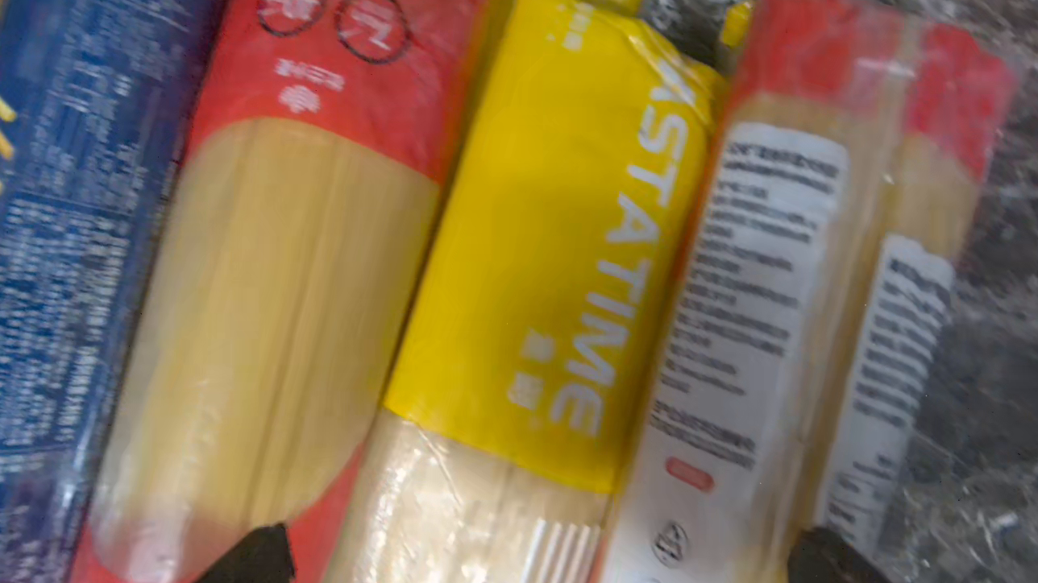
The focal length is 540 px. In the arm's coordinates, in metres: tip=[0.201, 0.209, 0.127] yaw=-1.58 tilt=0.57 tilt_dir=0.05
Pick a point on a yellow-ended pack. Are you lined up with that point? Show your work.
Yellow-ended pack: at (548, 214)
Going straight down, the gripper lands at: (539, 448)
Gap right in the picture ≈ 0.003 m
Gap up in the picture ≈ 0.067 m
Picture right, in the arm's axes = (cos(yaw), sin(yaw)) = (cos(-1.58), sin(-1.58)) = (-0.009, -1.000)
Picture up, in the arm's axes = (-sin(yaw), cos(yaw)) = (1.000, -0.009)
Move = gap right × picture right + gap up × picture up = 0.003 × (-0.009, -1.000) + 0.067 × (1.000, -0.009) = (0.067, -0.004) m
New position = tip + move = (0.201, 0.209) + (0.067, -0.004) = (0.268, 0.205) m
Length of the move = √(0.067² + (-0.004)²) = 0.067 m
Lined up (within 0.02 m)? 0.067 ≥ 0.02, so no
